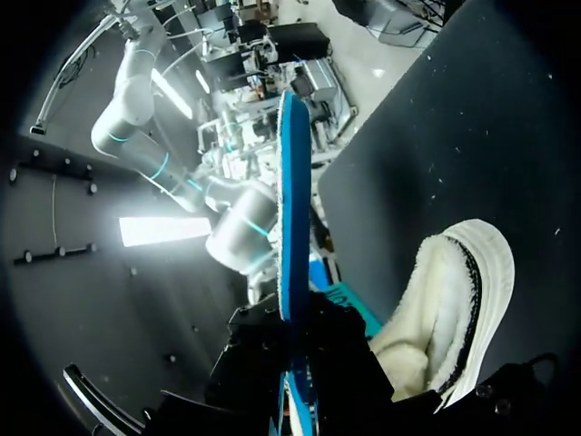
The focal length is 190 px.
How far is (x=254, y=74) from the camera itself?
5.220 feet

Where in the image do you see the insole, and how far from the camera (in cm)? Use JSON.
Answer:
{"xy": [292, 201], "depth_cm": 7.4}

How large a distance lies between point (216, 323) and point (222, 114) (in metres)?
4.174

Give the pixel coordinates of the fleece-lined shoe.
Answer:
(454, 310)

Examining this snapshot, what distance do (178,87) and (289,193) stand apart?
18.421ft

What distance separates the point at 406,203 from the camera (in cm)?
18.9

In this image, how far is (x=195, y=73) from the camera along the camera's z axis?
3692 millimetres

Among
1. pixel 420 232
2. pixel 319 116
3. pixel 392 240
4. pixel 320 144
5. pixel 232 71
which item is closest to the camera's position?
pixel 420 232

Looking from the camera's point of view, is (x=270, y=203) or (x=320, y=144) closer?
(x=270, y=203)

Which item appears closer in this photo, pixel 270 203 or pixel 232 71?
pixel 270 203

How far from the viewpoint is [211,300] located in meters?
3.926

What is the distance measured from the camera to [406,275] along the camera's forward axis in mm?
223

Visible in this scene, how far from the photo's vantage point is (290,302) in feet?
0.258

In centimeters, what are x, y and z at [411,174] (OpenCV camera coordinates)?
(11.8, -4.9, 16.5)

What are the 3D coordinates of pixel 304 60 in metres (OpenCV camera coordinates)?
(0.092, -1.645, 1.419)

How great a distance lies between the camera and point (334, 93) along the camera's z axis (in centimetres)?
153.6

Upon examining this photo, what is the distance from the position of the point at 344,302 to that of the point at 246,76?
227.4 centimetres

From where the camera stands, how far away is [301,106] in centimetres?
7.2

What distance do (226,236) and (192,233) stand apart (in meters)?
2.889
